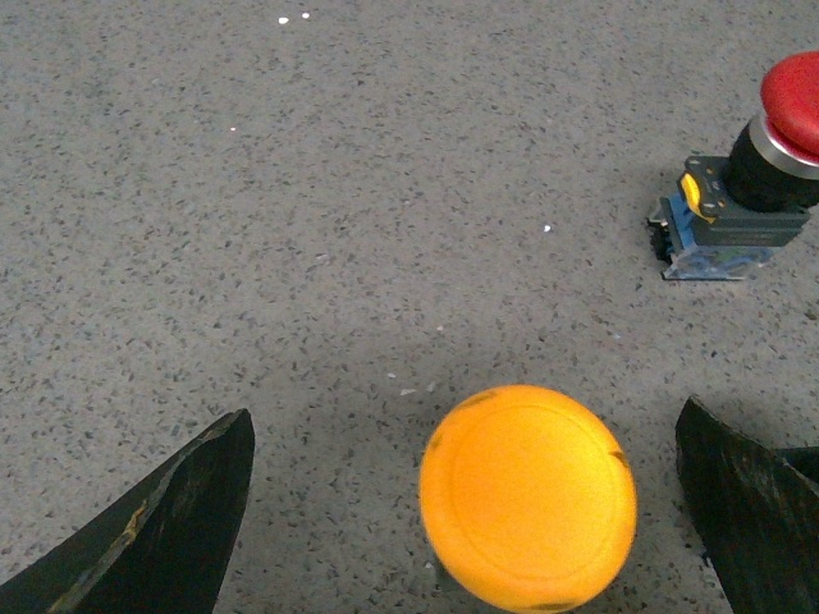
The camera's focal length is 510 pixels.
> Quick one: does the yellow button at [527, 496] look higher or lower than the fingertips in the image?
lower
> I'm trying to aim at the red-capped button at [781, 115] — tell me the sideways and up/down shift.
8.9cm right; 4.5cm up
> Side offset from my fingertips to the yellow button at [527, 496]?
0.9cm right
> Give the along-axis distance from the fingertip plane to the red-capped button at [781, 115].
6.4cm
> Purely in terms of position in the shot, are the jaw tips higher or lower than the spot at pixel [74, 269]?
lower
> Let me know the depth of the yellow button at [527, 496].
8.2cm
